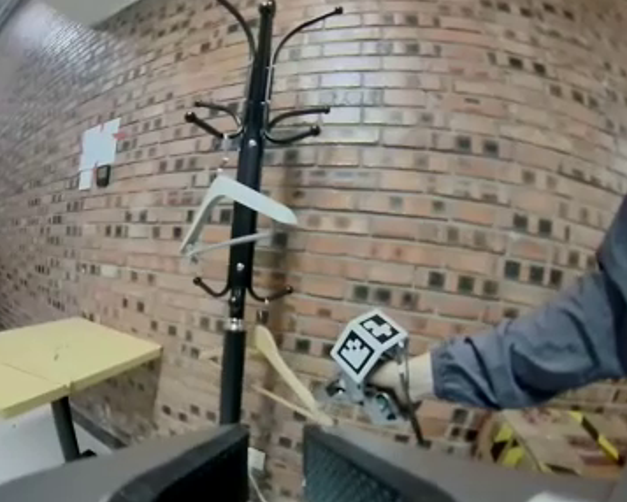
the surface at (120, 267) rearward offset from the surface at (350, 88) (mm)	182
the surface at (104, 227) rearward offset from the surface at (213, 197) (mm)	479
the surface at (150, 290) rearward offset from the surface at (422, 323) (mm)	210
